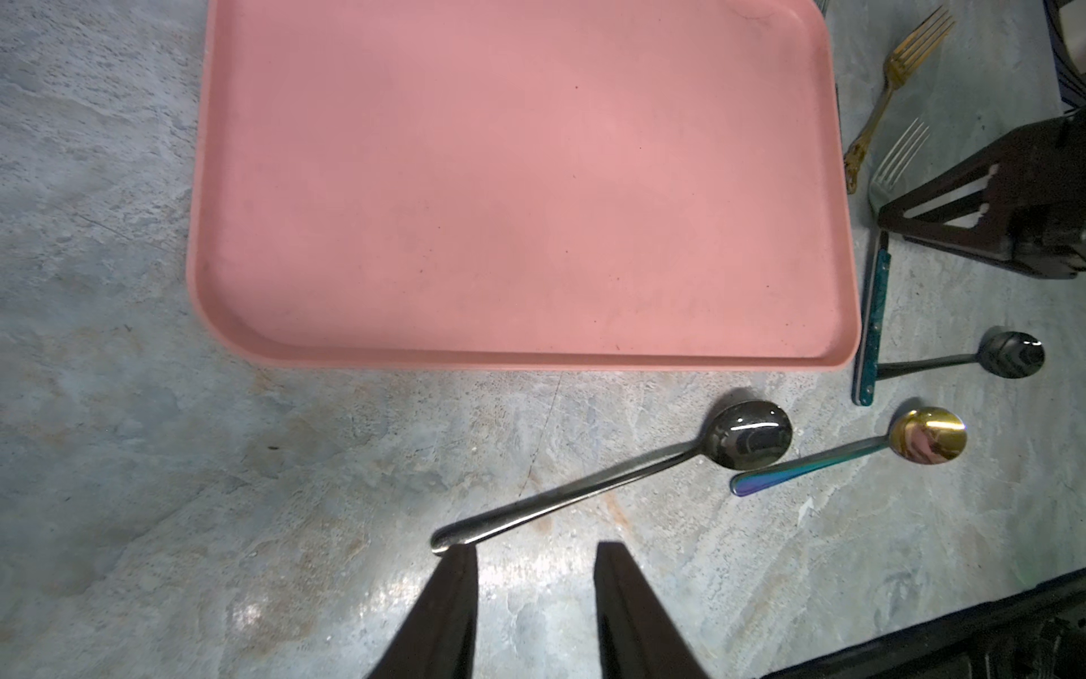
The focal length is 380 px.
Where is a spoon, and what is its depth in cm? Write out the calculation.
Pixel: (744, 439)
Edge pixels: (431, 541), (790, 421)
Size in the image = √((790 − 431)² + (541 − 421)²) = 379 px
Physical size ≈ 20.6 cm
Depth = focal length × physical size ÷ size in the image = 380 × 20.6 ÷ 379 = 20.7 cm
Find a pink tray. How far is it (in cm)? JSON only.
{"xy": [492, 182], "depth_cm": 19.5}
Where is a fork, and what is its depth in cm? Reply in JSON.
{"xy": [922, 41], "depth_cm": 35.0}
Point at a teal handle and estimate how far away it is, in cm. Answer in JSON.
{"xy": [759, 479], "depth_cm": 23.5}
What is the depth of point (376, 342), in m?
0.17
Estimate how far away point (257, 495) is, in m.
0.15
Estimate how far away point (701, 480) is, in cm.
22.4
